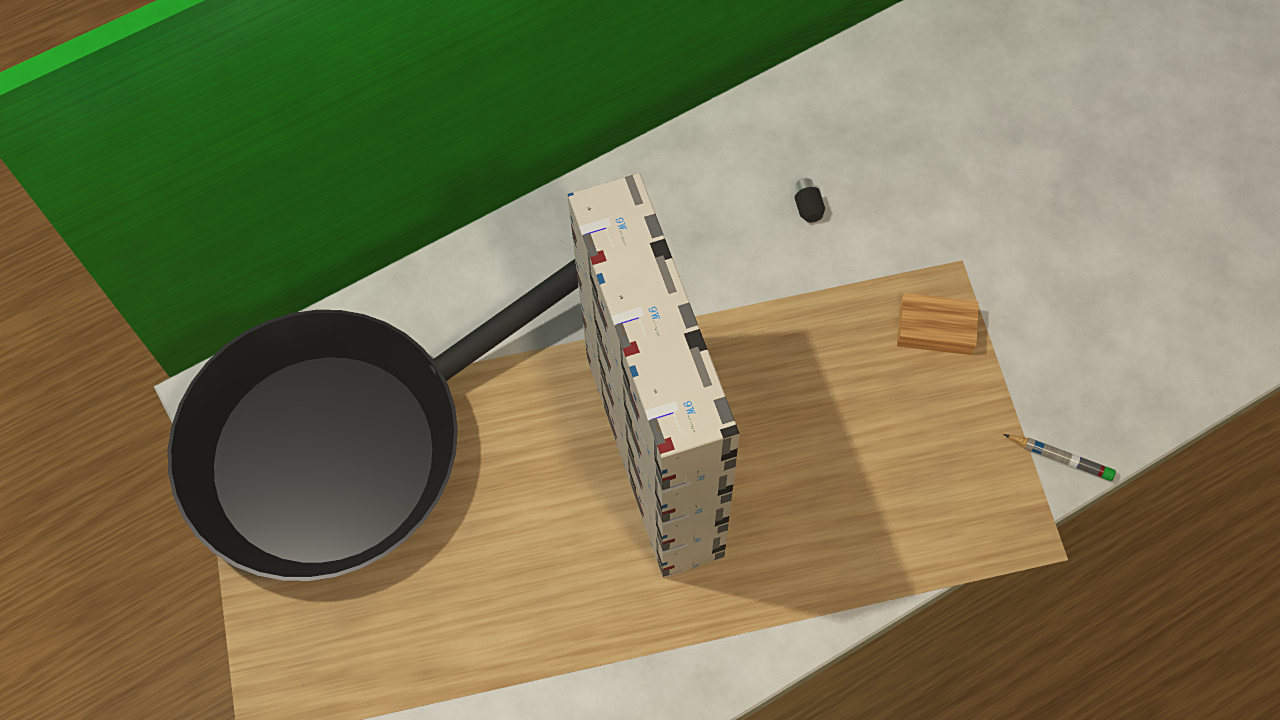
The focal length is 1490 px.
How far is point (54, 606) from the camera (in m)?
2.08
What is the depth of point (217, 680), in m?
2.03
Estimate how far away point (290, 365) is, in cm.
130.5
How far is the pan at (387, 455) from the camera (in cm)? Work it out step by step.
True size ≈ 20.4 cm
Endpoints: (361, 314), (404, 541)
Size in pixels = √((404 - 361)² + (541 - 314)²) = 231 px
Depth = focal length × true size / size in pixels = 1490 × 20.4 / 231 = 131.6 cm
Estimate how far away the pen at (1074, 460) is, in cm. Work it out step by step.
True size ≈ 9.7 cm
Endpoints: (1003, 434), (1114, 476)
Size in pixels = √((1114 - 1003)² + (476 - 434)²) = 119 px
Depth = focal length × true size / size in pixels = 1490 × 9.7 / 119 = 121.5 cm
